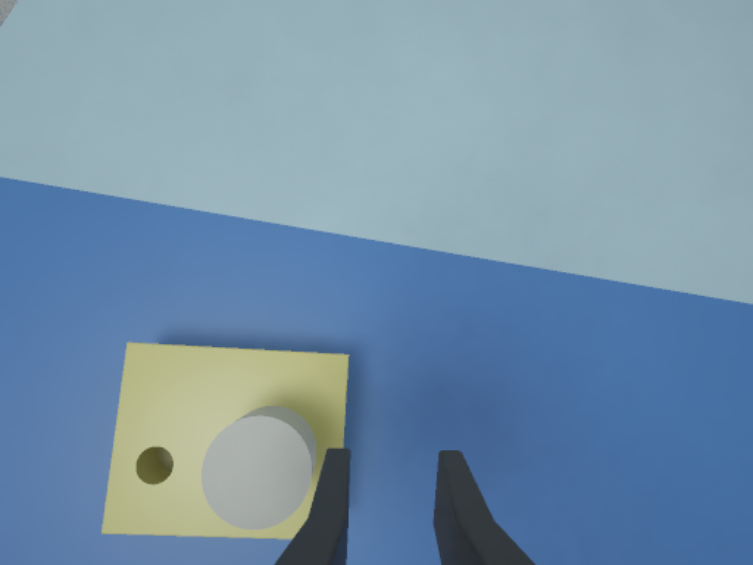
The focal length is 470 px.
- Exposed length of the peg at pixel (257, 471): 3 cm
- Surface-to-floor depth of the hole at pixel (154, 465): 2 cm
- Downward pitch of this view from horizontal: 80°
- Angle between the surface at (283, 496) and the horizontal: 0°
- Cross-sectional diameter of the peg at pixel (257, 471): 4 cm
